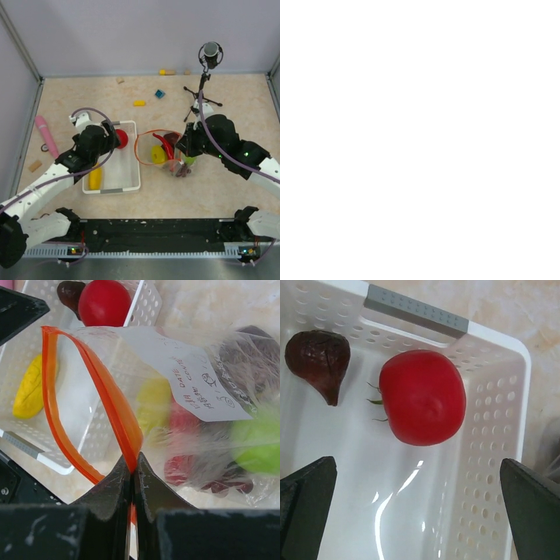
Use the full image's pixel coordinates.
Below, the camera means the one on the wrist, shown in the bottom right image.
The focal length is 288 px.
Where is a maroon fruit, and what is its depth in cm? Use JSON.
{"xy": [318, 362], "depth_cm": 21.5}
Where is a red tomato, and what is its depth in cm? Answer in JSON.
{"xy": [422, 396], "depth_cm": 21.5}
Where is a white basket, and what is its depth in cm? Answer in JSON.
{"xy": [488, 422], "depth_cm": 27.1}
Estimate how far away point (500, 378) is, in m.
0.266
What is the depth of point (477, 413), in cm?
29.1
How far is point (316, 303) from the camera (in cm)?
20.7
